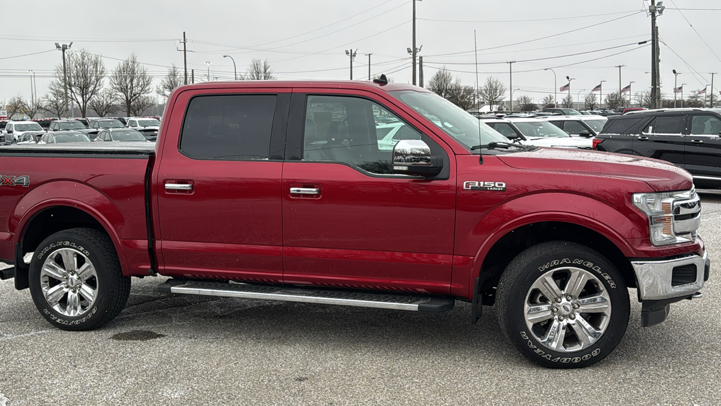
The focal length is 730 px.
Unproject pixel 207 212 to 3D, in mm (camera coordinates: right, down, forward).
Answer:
(-1108, 67, 5289)

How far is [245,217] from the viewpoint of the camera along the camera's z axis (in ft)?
17.1

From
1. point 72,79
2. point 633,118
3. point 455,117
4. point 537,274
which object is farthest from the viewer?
point 72,79

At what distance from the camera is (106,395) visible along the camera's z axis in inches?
172

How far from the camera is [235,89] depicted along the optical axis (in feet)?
17.9

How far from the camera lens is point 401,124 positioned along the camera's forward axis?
16.4 feet

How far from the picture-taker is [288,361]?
493 cm

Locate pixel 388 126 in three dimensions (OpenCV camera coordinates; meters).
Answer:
(0.20, -0.52, 5.04)

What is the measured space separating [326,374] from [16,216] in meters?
2.89

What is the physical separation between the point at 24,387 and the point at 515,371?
307 cm

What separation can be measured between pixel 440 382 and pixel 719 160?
35.1ft

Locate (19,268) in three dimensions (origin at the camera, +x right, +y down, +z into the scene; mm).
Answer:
(-2751, 530, 5877)

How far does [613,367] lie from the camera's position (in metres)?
4.76

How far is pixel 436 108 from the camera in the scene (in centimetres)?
543

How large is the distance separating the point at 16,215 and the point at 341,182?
2.70 metres

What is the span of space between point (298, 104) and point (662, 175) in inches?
97.8

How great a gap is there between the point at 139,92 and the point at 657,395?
7379 cm

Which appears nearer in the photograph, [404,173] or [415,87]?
[404,173]

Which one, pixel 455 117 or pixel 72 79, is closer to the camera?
pixel 455 117

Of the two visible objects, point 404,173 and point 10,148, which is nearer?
point 404,173

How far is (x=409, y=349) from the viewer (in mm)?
5190

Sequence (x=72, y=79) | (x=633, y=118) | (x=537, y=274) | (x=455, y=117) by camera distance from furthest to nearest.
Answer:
(x=72, y=79) > (x=633, y=118) > (x=455, y=117) > (x=537, y=274)

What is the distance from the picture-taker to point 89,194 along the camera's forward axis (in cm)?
555
